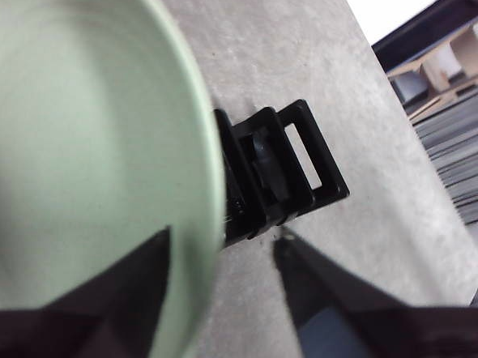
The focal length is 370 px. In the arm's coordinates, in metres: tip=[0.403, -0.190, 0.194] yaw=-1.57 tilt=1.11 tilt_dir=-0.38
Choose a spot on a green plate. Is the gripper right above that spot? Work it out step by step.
Green plate: pixel (65, 147)
Going straight down, the gripper lands at: (62, 339)
Error right in the image ≈ -0.049 m
Error up in the image ≈ 0.061 m
Image right, in the arm's axes = (cos(yaw), sin(yaw)) = (cos(-1.57), sin(-1.57)) = (0.001, -1.000)
Image up, in the arm's axes = (-sin(yaw), cos(yaw)) = (1.000, 0.001)
Move = error right · image right + error up · image up = -0.049 · (0.001, -1.000) + 0.061 · (1.000, 0.001) = (0.061, 0.049) m
Target = tip + move = (0.403, -0.190) + (0.061, 0.049) = (0.464, -0.141) m
Length of the move = √(0.061² + 0.049²) = 0.078 m
Lined up (within 0.02 m)? 0.078 ≥ 0.02, so no
